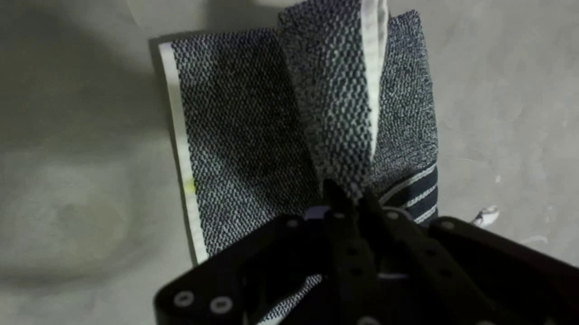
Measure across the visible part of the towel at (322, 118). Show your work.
True size ≈ 22.6 cm
Edge pixels: (177, 145), (432, 99)
Size in the image = √((432 − 177)² + (145 − 99)²) = 259 px
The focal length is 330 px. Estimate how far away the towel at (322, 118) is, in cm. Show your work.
Depth = focal length × true size ÷ size in the image = 330 × 22.6 ÷ 259 = 28.8 cm
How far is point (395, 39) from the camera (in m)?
0.282
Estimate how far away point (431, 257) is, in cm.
9.6
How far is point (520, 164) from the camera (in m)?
0.396
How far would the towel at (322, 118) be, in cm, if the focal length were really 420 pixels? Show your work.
Depth = focal length × true size ÷ size in the image = 420 × 22.6 ÷ 259 = 36.6 cm
